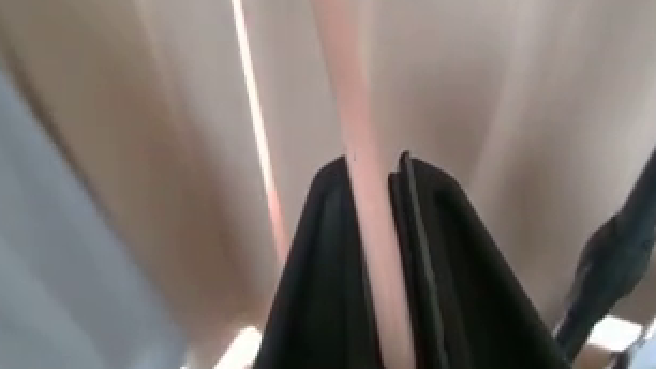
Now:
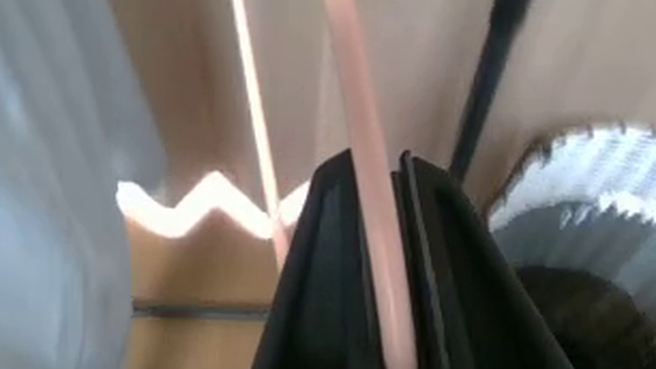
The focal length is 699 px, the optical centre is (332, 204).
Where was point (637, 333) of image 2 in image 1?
out of view
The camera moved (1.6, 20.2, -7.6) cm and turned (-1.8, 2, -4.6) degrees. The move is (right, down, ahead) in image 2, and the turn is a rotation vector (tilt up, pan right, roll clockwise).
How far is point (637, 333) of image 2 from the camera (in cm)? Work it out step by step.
Match in image 1: out of view, so can't triangulate
Estimated depth ≈ 99.6 cm
